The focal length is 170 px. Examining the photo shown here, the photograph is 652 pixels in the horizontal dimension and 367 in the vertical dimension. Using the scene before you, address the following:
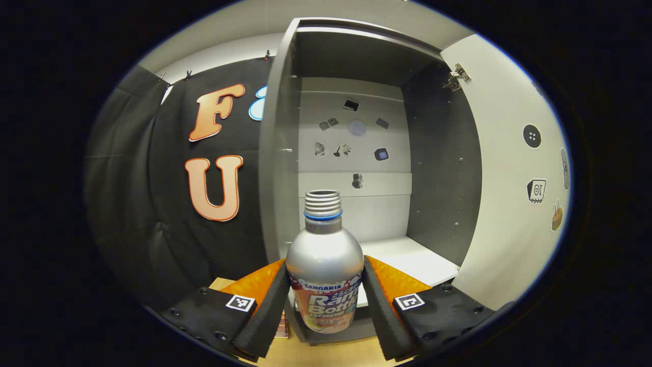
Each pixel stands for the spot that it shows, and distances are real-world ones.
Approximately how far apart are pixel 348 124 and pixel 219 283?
995 mm

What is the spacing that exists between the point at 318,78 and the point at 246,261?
36.46 inches

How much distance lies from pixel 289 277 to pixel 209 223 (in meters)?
0.73

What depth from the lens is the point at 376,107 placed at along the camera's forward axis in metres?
0.48

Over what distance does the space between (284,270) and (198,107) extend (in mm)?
939

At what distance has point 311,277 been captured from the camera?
0.305ft

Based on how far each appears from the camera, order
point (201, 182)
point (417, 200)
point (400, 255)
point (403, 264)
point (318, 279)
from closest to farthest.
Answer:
point (318, 279) < point (403, 264) < point (400, 255) < point (417, 200) < point (201, 182)

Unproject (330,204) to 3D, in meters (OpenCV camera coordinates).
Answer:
(0.004, 0.014, 0.107)

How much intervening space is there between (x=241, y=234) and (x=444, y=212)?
2.459 feet

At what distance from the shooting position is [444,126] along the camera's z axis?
1.012ft

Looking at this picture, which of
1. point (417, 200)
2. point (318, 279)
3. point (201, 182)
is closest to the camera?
point (318, 279)

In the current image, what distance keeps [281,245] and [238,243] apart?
1.962 ft

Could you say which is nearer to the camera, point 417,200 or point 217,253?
point 417,200

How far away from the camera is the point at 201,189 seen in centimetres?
59.5

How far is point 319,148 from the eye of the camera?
0.47 meters

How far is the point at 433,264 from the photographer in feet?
0.90

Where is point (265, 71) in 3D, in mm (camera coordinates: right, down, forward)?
(-303, -668, 600)

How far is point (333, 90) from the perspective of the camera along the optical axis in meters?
0.47

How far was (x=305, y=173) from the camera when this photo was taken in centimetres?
45.9

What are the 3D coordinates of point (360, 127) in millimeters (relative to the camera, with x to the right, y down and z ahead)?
(116, -209, 478)

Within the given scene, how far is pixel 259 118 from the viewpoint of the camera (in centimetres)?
60.4

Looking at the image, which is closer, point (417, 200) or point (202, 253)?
point (417, 200)

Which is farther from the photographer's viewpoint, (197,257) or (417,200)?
(197,257)
